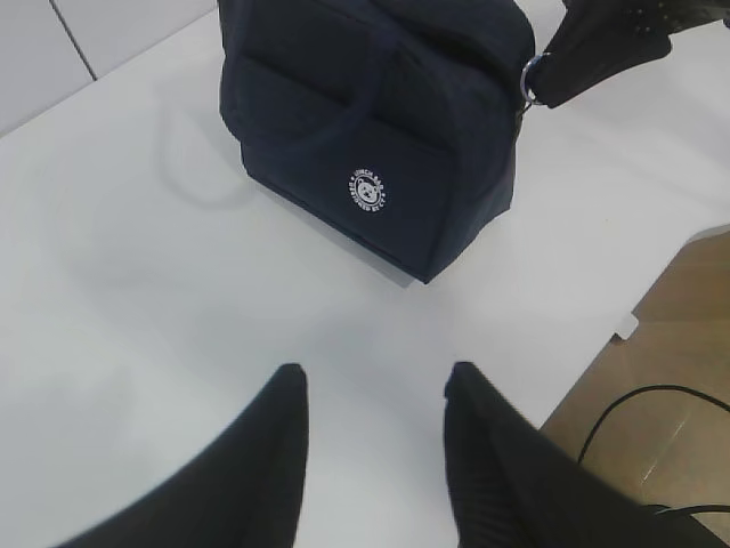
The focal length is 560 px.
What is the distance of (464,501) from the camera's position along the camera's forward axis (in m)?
0.101

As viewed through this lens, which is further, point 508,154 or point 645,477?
point 645,477

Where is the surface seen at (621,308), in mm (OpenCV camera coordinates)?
(207, 43, 457)

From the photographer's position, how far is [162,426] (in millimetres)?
416

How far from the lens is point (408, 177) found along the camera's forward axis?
0.380 metres

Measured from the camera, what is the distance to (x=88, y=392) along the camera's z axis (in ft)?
1.415

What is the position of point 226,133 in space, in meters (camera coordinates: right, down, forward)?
(-0.140, -0.124, 0.569)

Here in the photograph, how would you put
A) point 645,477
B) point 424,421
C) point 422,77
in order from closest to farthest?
point 422,77 → point 424,421 → point 645,477

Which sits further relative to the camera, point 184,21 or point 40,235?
point 184,21

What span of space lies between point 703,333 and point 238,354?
1.066m

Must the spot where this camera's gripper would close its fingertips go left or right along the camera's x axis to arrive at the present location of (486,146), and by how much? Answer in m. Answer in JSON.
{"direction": "right", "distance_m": 0.072}

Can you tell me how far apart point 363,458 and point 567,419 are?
803mm

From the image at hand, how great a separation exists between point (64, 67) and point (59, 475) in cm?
40.0

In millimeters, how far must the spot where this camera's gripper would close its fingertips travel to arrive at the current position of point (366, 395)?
312

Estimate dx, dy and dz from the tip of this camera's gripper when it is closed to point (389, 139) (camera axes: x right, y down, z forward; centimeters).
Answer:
(1.4, -10.7, 24.4)

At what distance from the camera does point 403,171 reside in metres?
0.379

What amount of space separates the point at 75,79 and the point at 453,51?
44.4 cm

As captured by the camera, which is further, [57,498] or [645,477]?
[645,477]

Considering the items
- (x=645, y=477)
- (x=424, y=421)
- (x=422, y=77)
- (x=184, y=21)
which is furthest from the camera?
(x=645, y=477)

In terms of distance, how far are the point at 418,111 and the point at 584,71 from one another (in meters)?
0.098

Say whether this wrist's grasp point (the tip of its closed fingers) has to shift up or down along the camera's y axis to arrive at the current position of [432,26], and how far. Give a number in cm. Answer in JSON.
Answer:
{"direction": "up", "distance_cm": 16.8}

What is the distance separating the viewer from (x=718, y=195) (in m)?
0.512

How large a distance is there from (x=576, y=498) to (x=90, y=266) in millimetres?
496

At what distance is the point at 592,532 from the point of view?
0.063 meters

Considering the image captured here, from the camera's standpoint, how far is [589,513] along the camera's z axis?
67 mm

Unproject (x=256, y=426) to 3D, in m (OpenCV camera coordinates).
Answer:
(-0.018, 0.027, 0.091)

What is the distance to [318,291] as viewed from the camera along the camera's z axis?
18.55 inches
